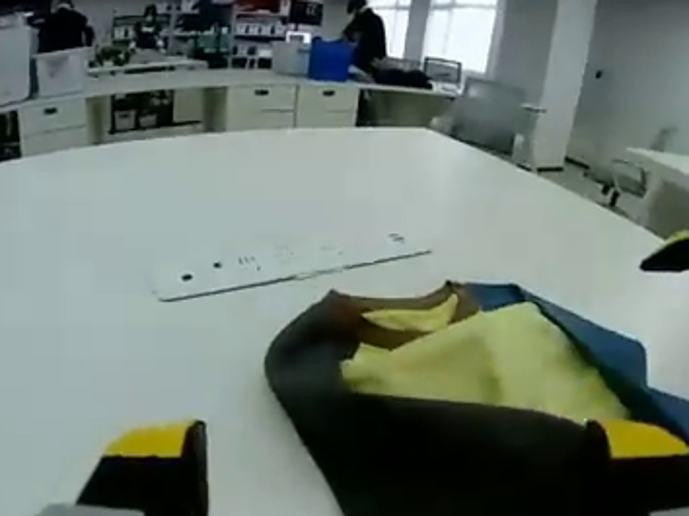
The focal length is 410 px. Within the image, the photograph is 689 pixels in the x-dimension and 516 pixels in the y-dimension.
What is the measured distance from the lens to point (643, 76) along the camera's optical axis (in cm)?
345.0

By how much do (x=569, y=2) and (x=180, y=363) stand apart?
465.1cm

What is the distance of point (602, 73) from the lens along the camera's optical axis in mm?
3904

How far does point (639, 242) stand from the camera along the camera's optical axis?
53.6cm

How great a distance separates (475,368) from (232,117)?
209.8 centimetres

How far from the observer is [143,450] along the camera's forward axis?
0.088 metres

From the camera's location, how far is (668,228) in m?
1.766

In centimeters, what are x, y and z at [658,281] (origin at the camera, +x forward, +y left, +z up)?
(41.8, -40.5, -3.2)

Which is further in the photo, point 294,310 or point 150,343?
point 294,310

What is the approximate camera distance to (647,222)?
6.171 ft

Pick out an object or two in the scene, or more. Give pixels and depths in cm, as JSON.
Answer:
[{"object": "white table", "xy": [43, 300], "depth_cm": 29.5}, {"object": "flat white power strip", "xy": [287, 263], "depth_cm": 38.8}]

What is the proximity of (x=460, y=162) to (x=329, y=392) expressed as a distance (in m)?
0.697

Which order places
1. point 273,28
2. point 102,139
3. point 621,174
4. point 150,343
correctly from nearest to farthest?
point 150,343 < point 102,139 < point 621,174 < point 273,28

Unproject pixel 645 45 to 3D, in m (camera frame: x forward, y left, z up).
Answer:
(3.322, -3.401, 2.493)

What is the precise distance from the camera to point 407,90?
2.508 meters

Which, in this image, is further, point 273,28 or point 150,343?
point 273,28

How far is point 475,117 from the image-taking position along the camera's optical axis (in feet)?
8.668

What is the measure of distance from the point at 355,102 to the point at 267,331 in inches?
88.52
